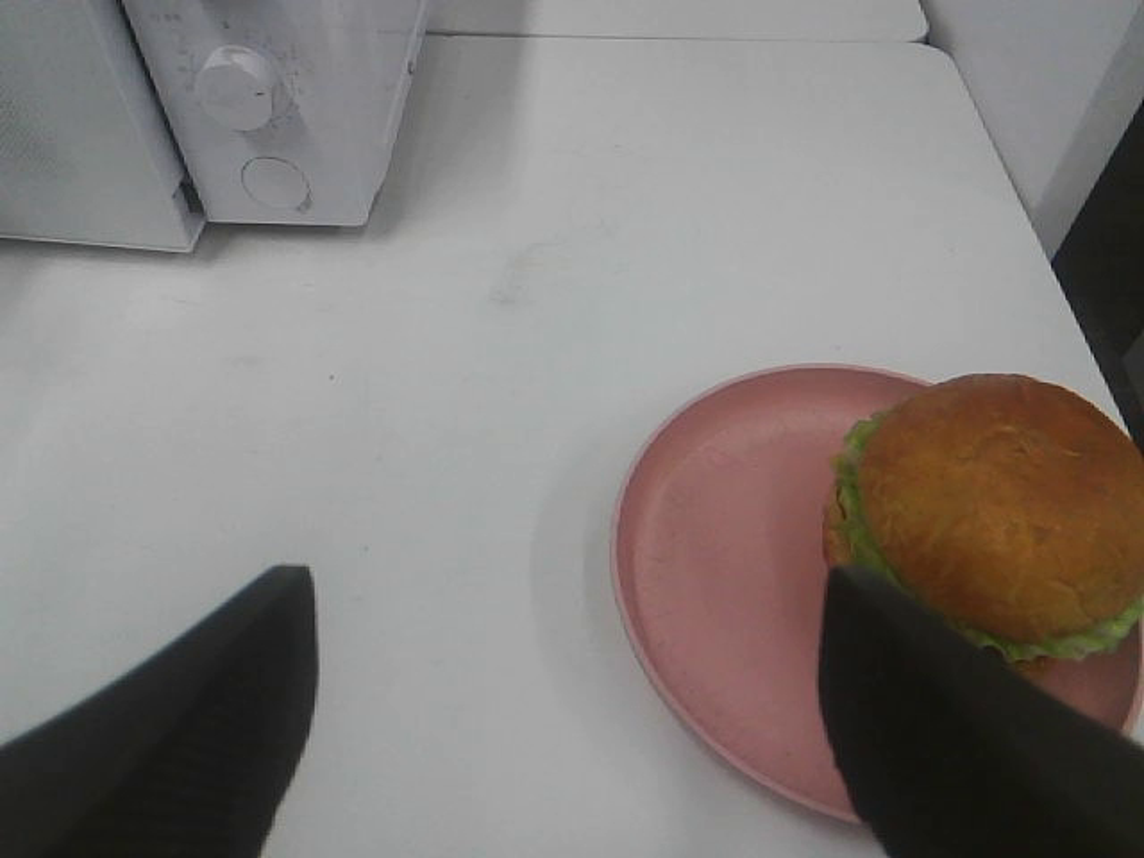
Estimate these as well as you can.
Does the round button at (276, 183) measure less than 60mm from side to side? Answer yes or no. yes
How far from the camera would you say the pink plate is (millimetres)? Roughly 379mm from the viewpoint.
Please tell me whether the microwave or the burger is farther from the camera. I'd go with the microwave.
